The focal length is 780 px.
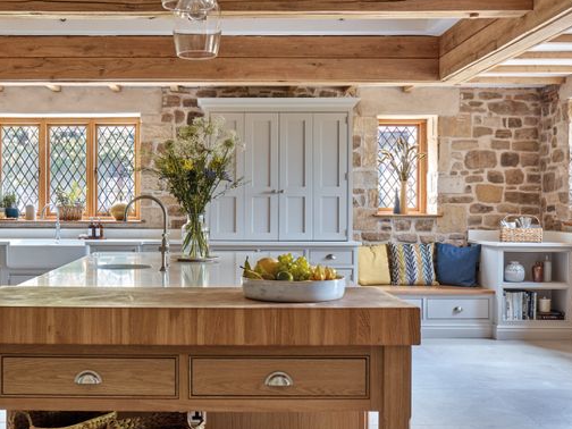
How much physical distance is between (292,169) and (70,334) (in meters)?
5.32

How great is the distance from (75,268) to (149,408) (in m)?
1.63

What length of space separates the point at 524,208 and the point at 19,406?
6897mm

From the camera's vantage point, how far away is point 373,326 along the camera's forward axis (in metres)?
2.39

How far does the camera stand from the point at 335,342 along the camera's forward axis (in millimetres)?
2364

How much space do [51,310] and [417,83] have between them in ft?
15.1

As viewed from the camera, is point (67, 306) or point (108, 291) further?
point (108, 291)

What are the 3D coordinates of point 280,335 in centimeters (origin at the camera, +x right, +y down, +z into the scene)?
(-2, 37, 235)

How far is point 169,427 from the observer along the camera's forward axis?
9.09 feet

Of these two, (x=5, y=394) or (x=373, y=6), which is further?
(x=373, y=6)

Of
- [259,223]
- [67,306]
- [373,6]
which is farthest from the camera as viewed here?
[259,223]

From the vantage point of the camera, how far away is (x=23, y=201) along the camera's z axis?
7.93 metres

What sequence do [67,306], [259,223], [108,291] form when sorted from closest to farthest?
[67,306] < [108,291] < [259,223]

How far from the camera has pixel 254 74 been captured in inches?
242

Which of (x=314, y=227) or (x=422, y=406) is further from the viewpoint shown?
(x=314, y=227)

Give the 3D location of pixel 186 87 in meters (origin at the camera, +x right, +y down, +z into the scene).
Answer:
(-1.02, -1.27, 7.82)

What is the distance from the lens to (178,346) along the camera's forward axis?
7.65ft

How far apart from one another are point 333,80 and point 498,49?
1357mm

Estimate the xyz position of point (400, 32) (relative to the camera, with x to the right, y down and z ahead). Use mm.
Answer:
(913, -1496, 6639)

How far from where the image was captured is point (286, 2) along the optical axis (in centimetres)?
457

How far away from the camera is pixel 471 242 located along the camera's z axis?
8.24 m

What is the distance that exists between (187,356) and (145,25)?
4.63 meters

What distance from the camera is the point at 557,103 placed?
7943 millimetres
